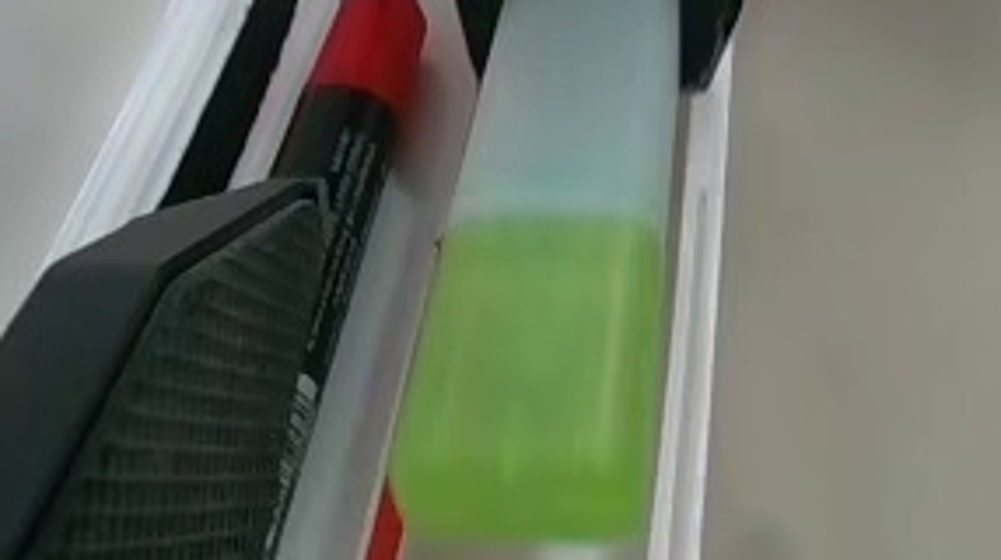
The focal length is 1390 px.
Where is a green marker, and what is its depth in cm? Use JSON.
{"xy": [533, 386], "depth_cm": 14.4}
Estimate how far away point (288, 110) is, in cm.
23.1
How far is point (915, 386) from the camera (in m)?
0.191
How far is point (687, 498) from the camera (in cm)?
17.3
